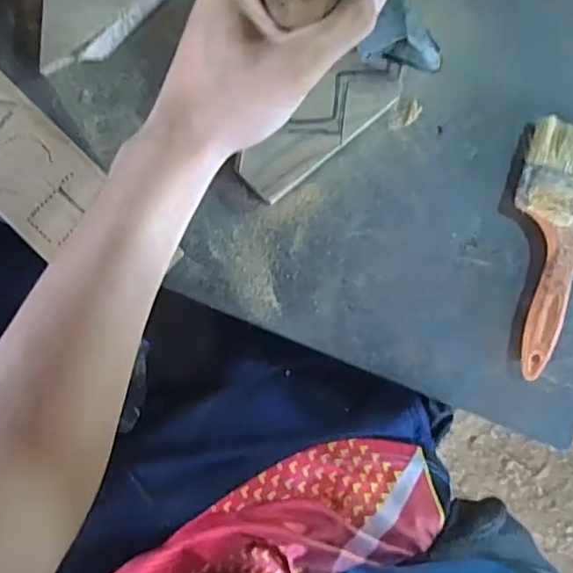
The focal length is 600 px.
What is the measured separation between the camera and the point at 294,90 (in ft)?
0.88

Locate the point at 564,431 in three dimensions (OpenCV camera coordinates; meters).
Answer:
(0.207, 0.109, 0.488)

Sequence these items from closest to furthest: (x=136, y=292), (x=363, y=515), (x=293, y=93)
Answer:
(x=293, y=93) < (x=136, y=292) < (x=363, y=515)

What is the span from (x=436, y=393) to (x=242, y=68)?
12.15 inches

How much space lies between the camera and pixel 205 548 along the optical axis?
1.369ft

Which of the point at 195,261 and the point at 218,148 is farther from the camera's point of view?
the point at 195,261

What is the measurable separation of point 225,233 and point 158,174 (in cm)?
17.4

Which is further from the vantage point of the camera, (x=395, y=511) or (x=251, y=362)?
(x=251, y=362)

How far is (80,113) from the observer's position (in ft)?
1.43

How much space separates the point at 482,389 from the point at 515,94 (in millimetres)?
228

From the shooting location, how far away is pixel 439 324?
18.86 inches

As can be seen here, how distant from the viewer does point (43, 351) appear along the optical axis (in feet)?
0.87

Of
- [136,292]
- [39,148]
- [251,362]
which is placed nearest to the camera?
[136,292]

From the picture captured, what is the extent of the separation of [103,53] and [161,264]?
0.22 meters

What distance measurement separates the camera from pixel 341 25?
25.7 centimetres

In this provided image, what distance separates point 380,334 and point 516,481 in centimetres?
96.3

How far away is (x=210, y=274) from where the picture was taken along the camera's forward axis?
453mm

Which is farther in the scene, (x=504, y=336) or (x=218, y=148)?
(x=504, y=336)

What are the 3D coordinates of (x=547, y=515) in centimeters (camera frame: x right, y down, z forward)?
(51.4, 45.8, 130.0)

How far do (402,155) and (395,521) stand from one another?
0.878ft

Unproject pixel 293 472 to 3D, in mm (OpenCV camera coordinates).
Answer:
(4, 141, 464)

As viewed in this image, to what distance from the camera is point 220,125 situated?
280 mm

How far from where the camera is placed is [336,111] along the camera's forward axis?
17.36 inches
